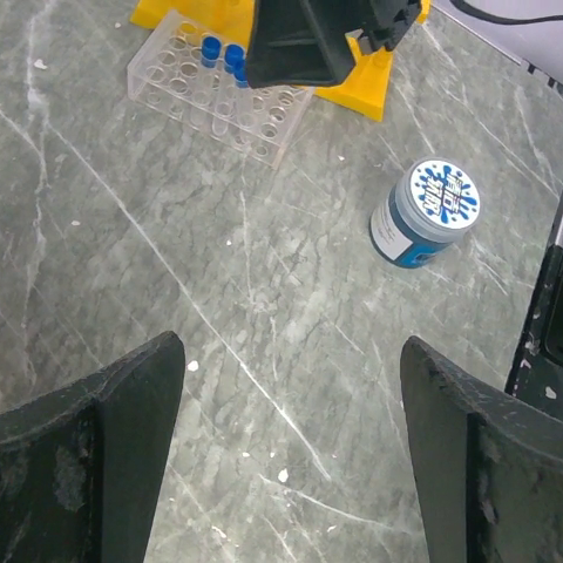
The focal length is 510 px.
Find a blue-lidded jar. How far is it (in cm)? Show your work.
Position in the image: (425, 216)
Edge pixels: (385, 257), (465, 172)
Size in the image = √((465 − 385)² + (257 − 172)²) = 117 px
True size ≈ 8.9 cm
Depth = focal length × true size / size in the image = 510 × 8.9 / 117 = 38.8 cm
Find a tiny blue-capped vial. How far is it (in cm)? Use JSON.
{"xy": [211, 43], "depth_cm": 34.0}
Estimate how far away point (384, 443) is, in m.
0.364
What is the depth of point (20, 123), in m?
0.369
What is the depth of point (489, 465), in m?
0.075
